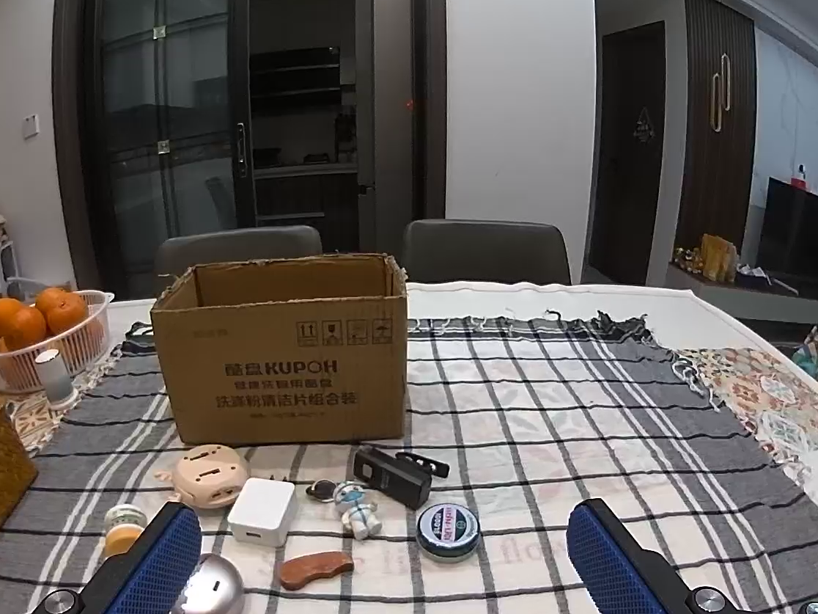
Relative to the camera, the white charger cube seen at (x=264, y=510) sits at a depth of 34 cm.
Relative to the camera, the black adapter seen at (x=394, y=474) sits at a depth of 37 cm.
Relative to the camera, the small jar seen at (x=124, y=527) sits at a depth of 29 cm.
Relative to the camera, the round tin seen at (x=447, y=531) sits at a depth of 33 cm.
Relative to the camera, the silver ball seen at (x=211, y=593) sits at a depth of 26 cm.
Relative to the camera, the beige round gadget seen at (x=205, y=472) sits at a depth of 36 cm.
